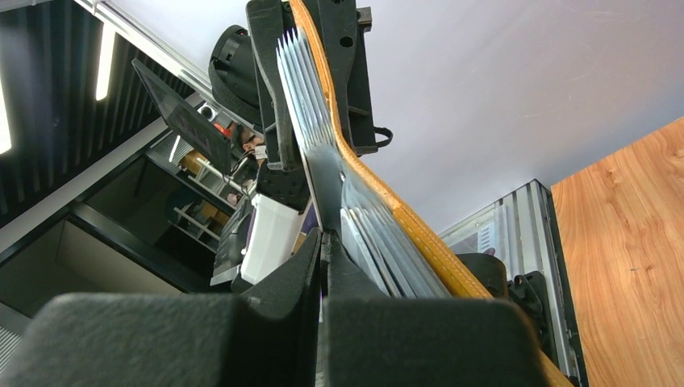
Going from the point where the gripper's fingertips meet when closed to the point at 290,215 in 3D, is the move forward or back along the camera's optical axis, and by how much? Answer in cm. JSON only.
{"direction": "forward", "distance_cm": 23.0}

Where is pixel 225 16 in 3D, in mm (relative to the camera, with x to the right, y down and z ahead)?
(-204, -315, 621)

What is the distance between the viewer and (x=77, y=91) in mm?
2865

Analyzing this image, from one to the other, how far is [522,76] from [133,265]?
4.239 meters

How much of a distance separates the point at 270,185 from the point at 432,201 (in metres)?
0.473

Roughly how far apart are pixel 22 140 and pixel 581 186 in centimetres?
356.2

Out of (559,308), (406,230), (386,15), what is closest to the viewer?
(406,230)

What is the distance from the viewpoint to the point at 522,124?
0.581 metres

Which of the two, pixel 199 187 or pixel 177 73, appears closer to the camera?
pixel 177 73

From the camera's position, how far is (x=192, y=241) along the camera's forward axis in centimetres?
445.3

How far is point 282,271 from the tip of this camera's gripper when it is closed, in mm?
53

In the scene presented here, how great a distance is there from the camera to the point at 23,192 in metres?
3.051

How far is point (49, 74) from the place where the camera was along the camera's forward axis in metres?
2.489

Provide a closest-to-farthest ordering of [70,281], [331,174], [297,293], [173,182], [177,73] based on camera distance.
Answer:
[297,293] → [331,174] → [177,73] → [70,281] → [173,182]

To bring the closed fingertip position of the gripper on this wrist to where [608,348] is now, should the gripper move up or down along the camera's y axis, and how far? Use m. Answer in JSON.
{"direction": "down", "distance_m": 0.147}

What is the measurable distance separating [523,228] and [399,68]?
13.41 inches

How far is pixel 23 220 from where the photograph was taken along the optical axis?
314.1 cm

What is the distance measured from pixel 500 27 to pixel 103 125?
407.1cm

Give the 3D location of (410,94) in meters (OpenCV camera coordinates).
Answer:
(0.127, -0.170, 0.608)

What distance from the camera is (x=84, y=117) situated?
3171 mm

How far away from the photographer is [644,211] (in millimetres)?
425

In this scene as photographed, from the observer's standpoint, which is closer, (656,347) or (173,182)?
(656,347)

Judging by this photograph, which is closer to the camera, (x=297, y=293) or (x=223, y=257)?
(x=297, y=293)

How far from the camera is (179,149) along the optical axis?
4.317 meters

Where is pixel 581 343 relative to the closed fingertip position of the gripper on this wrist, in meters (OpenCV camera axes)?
(0.281, 0.153, 0.241)

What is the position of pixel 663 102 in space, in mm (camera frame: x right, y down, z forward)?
(466, -127, 494)
